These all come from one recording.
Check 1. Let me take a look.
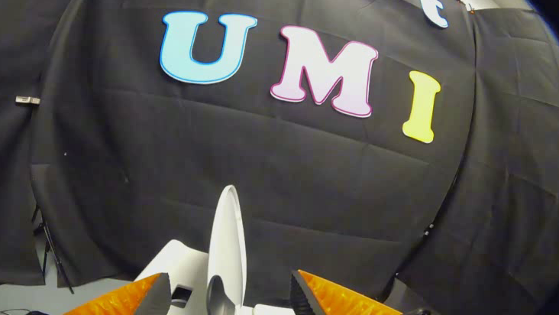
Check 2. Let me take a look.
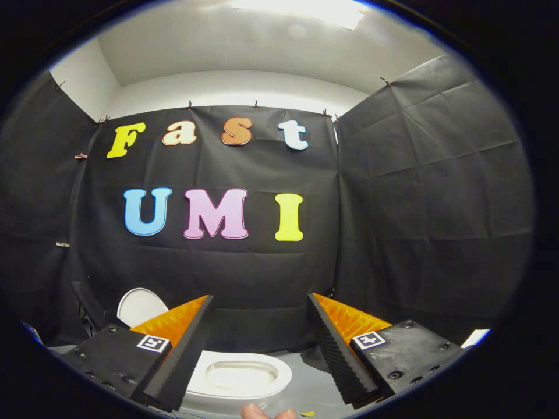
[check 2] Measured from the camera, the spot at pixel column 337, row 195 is 121.5 cm away.
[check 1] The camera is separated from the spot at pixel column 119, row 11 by 68.3 cm.
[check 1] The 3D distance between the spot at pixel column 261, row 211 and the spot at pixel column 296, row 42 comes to 73.1 cm.
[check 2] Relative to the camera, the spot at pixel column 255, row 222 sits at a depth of 105.6 cm.
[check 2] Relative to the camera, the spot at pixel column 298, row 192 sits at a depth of 115.3 cm.
